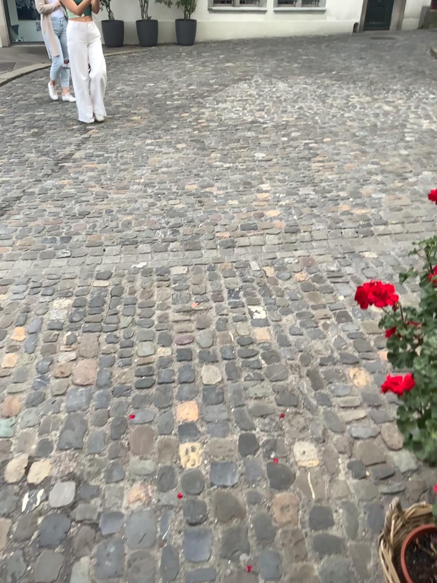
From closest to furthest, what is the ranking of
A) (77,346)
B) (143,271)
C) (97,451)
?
(97,451)
(77,346)
(143,271)

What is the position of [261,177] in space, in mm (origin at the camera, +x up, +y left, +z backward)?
(941, -387, -4227)

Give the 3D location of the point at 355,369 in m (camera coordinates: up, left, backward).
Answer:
(-0.38, -0.62, -2.17)

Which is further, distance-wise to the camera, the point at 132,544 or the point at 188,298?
the point at 188,298

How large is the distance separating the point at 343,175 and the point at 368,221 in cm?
90

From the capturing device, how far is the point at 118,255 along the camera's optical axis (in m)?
3.15

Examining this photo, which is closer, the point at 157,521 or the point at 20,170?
the point at 157,521

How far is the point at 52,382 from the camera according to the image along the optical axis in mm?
2131

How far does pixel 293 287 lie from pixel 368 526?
1.44 m

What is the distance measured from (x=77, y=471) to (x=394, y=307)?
1277 mm

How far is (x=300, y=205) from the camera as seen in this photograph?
147 inches

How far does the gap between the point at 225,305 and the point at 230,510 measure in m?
1.22

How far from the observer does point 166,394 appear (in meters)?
2.06

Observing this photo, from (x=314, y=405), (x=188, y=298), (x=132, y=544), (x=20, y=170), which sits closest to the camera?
(x=132, y=544)

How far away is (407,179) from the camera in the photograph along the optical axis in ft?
13.4

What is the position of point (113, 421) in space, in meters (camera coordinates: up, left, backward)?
(-0.54, 0.41, -1.92)

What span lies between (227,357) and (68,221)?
77.3 inches

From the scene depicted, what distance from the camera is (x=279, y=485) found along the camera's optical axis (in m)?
1.66

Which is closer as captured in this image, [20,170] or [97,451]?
[97,451]

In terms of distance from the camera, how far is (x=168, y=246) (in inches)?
127

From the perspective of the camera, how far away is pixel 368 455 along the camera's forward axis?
1759 mm

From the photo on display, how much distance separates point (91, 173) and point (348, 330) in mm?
2997

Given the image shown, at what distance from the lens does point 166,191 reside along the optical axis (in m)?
4.05
